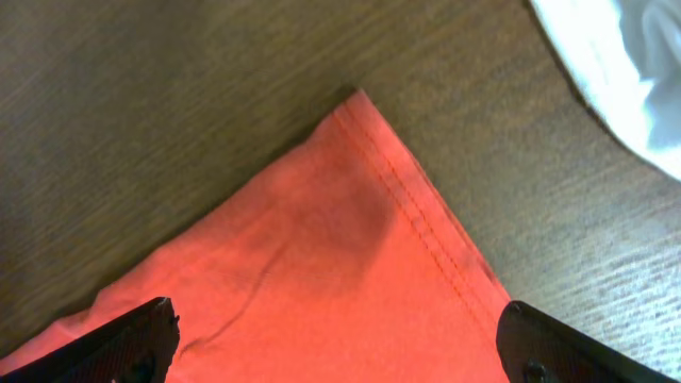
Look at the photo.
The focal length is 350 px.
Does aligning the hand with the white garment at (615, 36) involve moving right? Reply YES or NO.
YES
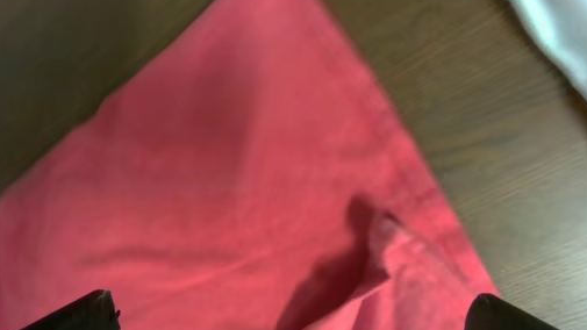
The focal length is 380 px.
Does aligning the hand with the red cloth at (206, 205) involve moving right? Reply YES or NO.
NO
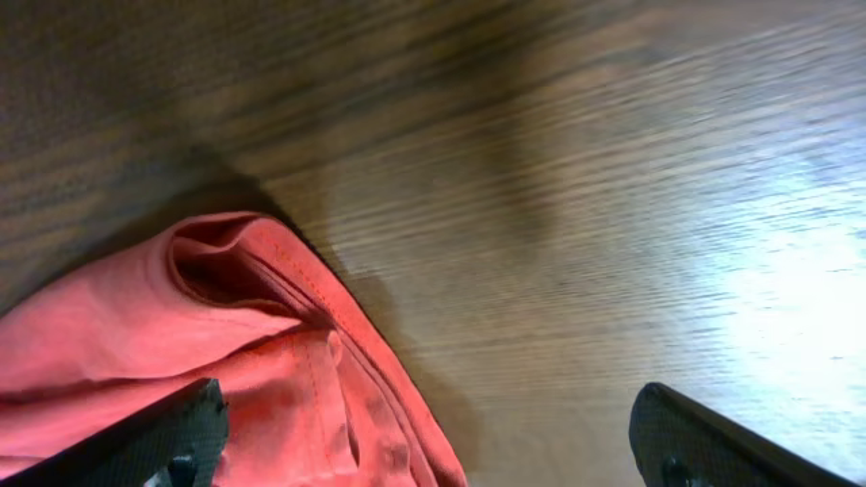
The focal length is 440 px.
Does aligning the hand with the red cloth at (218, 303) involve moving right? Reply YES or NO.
NO
